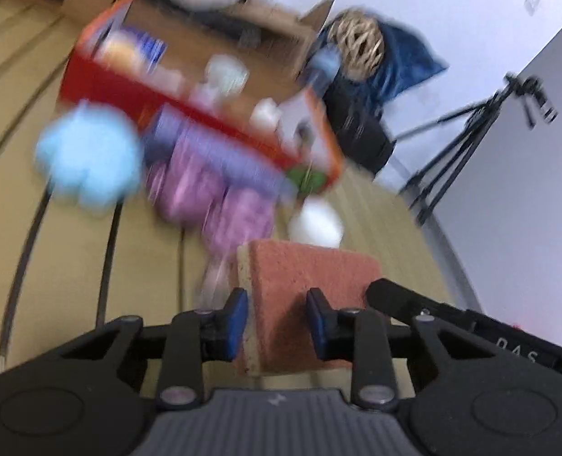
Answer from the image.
Prompt: Could you estimate how far the point at 520,374 is from the camera?
[A] 3.6 cm
[B] 5.7 cm
Response: [B]

Prompt: Checking: how far is the point at 520,374 from the point at 34,252?
[A] 12.2 cm
[B] 6.1 cm
[C] 24.4 cm
Response: [C]

Prompt: I need to know which of the point at 34,252 and the point at 46,1 is farther from the camera.
[A] the point at 34,252
[B] the point at 46,1
Response: [B]

Prompt: Estimate the distance between the camera and the point at 313,36.
[A] 56.2 cm
[B] 29.4 cm
Response: [A]

Prompt: Distance of the point at 443,283 from the lens?
[A] 90.5 cm
[B] 59.0 cm
Response: [B]

Prompt: Calculate the distance from the point at 313,36 to the point at 46,1.
[A] 10.6 cm
[B] 22.3 cm
[C] 97.7 cm
[D] 46.6 cm
Response: [D]

